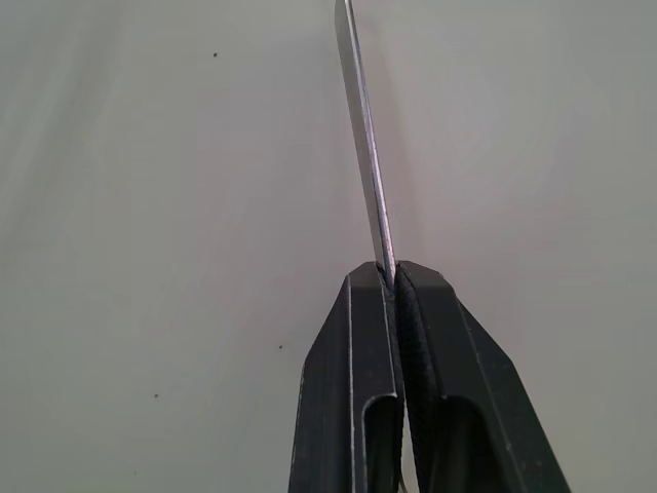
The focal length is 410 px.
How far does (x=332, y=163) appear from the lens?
11.3cm

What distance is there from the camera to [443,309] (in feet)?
0.234

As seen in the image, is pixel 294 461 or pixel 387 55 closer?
pixel 294 461

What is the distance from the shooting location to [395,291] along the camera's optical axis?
87mm

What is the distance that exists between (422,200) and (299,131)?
0.040 m

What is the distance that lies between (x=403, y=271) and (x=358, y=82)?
0.195 ft

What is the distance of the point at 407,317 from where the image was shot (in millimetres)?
75

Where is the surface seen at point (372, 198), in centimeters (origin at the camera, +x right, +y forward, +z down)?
(1.3, 11.0, -1.3)

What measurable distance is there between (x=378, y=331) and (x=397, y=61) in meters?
0.088

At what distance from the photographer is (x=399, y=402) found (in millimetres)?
60

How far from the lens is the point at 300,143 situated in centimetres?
11.5

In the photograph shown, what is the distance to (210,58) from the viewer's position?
5.10 inches

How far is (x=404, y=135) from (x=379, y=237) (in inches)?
1.26

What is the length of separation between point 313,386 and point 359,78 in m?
0.087

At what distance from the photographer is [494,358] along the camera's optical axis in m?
0.064

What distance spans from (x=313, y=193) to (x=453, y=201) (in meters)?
0.038

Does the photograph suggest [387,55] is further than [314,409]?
Yes

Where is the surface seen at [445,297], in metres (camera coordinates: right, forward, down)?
(0.022, 0.075, 0.010)

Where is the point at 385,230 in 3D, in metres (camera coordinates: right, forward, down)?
(0.016, 0.106, -0.004)

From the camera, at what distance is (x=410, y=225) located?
0.351 feet
